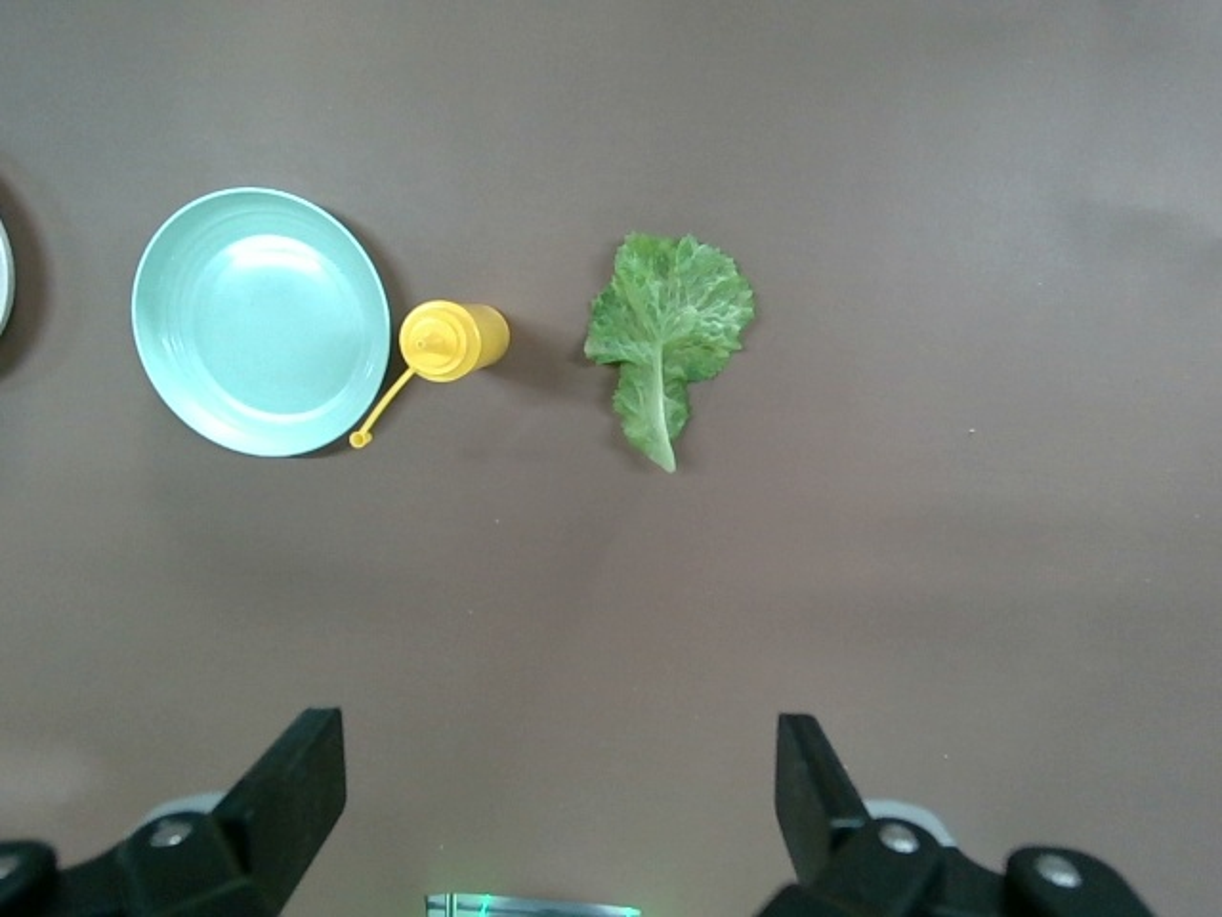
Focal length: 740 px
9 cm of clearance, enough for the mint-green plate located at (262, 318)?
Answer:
No.
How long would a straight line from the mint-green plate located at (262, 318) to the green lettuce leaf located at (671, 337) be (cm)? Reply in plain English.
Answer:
Straight-line distance, the mint-green plate located at (262, 318) to the green lettuce leaf located at (671, 337): 31.8 cm.
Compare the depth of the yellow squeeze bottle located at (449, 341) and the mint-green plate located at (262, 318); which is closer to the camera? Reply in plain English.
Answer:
Of the two, the yellow squeeze bottle located at (449, 341) and the mint-green plate located at (262, 318), the one nearest the camera is the yellow squeeze bottle.
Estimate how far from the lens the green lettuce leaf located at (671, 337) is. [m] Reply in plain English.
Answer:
Along the camera's viewing axis, the green lettuce leaf located at (671, 337) is 0.547 m out.
